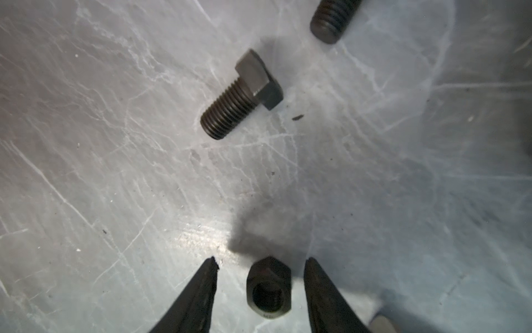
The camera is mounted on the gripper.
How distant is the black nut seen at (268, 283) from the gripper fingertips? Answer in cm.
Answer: 1.3 centimetres
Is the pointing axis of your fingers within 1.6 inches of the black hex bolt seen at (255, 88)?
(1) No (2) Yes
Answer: 1
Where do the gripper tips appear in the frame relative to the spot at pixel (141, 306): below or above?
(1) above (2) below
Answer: 1
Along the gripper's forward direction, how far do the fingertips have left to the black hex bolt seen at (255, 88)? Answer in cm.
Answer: 2.0 centimetres
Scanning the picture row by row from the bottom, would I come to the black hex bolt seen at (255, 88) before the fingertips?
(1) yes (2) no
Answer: 2
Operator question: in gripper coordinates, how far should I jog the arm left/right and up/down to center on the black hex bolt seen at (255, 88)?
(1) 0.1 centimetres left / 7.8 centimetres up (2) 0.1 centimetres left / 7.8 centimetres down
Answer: 1
